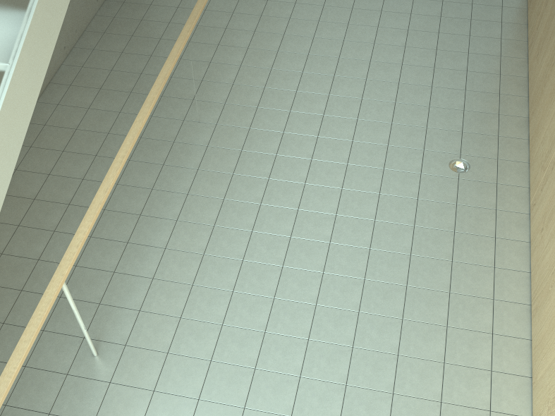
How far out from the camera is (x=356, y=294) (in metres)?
4.57

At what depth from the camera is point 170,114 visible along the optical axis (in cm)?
619

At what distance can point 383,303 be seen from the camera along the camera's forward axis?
4.51 meters

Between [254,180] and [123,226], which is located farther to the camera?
[254,180]

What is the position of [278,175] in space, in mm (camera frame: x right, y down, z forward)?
(10, -261, 5549)

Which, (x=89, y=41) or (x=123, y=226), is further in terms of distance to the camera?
(x=89, y=41)

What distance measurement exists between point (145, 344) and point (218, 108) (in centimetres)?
278

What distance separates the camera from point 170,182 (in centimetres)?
549

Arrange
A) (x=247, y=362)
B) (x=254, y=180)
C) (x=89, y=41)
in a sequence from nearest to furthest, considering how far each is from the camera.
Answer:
(x=247, y=362), (x=254, y=180), (x=89, y=41)

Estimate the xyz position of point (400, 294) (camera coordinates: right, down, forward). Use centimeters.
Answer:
(94, 64, 457)

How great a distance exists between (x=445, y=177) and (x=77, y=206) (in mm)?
3183

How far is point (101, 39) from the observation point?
7152 mm

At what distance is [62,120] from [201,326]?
287 cm

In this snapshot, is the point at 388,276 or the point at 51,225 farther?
the point at 51,225

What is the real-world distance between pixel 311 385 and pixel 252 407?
1.44ft

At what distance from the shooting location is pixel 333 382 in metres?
4.00

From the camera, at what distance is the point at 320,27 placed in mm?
7274

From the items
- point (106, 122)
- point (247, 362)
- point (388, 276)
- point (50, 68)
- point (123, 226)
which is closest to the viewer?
point (247, 362)

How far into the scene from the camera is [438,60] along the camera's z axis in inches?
268

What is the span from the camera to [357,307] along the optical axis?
14.7 ft

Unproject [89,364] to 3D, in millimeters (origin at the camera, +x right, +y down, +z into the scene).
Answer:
(-1340, 1082, 4098)

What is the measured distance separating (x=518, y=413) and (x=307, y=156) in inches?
115

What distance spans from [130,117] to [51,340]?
2612 millimetres
